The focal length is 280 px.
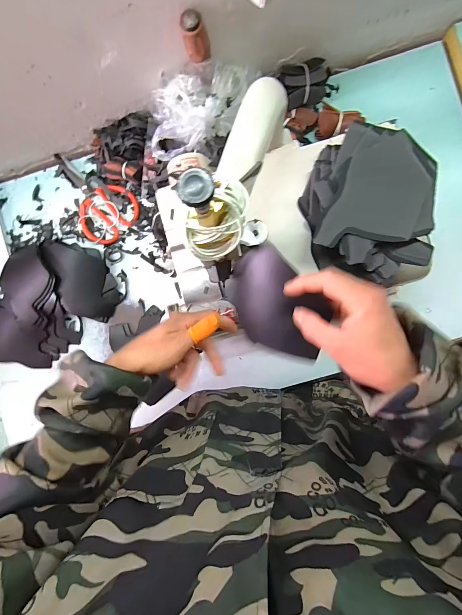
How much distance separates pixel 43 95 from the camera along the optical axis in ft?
1.386

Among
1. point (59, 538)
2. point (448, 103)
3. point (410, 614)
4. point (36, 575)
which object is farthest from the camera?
point (448, 103)

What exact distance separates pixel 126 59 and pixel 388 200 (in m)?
0.405

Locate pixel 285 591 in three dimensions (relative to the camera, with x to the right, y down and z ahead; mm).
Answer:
(33, 174, 173)

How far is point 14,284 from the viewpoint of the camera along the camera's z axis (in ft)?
1.725

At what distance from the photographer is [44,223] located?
0.551m

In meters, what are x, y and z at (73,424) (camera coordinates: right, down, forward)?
(-0.157, 0.117, 0.282)

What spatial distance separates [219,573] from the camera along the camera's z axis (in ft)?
0.599

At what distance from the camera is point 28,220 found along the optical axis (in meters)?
0.551

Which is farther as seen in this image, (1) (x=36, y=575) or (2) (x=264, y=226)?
(2) (x=264, y=226)

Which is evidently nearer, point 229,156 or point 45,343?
point 229,156

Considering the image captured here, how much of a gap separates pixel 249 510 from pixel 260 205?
0.345m

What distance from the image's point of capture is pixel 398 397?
0.224m

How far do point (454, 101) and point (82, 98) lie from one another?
62.8 centimetres

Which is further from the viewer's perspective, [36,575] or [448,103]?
[448,103]

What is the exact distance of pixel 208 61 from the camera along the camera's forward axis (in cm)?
40.7

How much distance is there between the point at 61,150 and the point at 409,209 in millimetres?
598

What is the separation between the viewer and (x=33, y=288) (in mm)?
530

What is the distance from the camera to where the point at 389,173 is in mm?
337

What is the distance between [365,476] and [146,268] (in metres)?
0.465

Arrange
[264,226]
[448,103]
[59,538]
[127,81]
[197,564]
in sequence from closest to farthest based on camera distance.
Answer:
1. [197,564]
2. [59,538]
3. [264,226]
4. [127,81]
5. [448,103]

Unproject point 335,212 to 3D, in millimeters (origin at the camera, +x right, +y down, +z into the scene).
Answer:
(127, -115, 344)

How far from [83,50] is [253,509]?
561 millimetres
